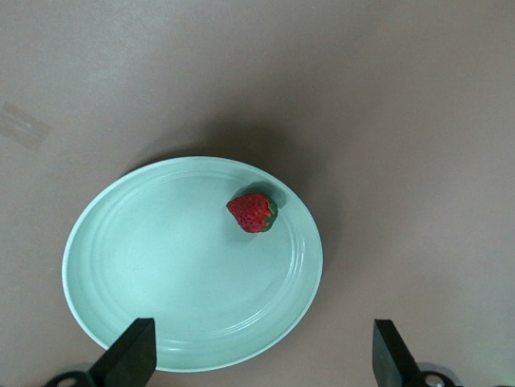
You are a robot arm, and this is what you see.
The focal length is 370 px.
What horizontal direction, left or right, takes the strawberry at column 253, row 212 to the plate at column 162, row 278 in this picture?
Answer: Left
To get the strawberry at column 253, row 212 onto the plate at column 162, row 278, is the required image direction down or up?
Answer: Down
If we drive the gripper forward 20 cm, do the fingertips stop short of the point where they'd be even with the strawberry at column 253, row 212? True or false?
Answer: False
